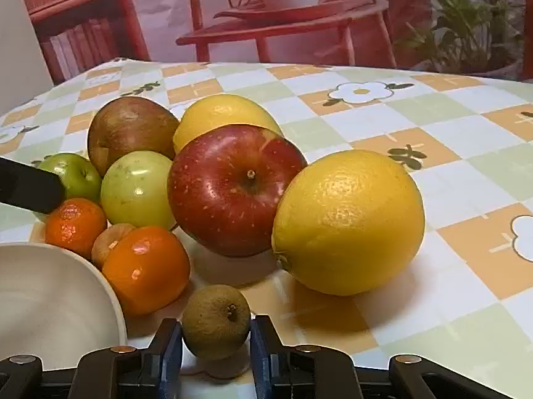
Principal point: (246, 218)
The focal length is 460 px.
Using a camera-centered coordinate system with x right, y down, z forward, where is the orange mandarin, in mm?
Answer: (-29, 20, 188)
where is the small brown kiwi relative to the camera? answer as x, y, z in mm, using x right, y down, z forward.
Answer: (0, 31, 139)
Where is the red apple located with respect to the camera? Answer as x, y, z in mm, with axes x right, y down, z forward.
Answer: (8, -14, 198)
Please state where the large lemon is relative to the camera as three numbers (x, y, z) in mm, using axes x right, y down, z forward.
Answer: (47, 1, 158)
